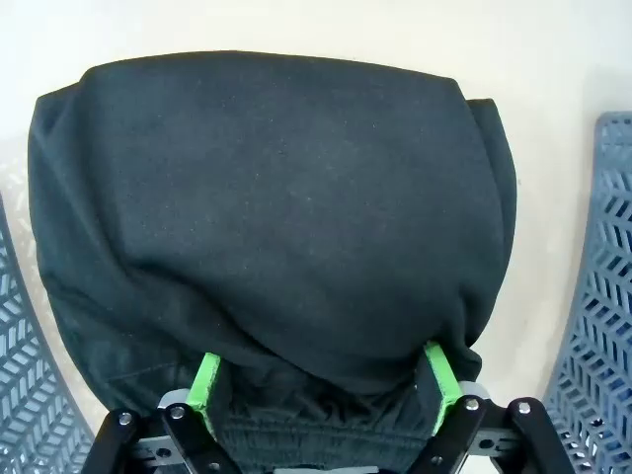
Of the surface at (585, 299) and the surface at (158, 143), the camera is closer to the surface at (158, 143).
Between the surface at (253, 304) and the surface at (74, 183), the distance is 79 mm.
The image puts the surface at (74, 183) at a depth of 108 mm.
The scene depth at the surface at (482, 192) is 112 mm.
